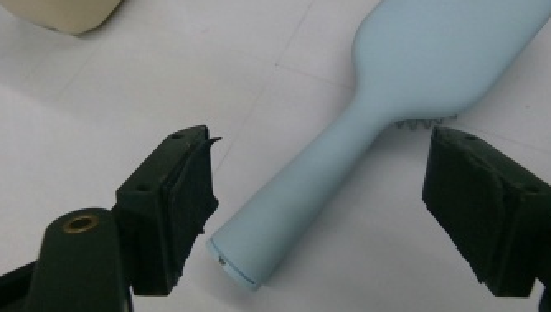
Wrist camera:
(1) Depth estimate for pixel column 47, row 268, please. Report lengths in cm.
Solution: 6.0 cm
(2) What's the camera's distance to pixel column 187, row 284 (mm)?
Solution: 173 mm
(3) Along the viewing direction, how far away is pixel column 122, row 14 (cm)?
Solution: 25.1 cm
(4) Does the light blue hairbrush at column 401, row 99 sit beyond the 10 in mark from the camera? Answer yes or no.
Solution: no
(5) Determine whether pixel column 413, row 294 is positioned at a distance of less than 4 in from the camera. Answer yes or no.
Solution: no
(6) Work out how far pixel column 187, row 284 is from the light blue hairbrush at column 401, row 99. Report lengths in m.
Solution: 0.133 m
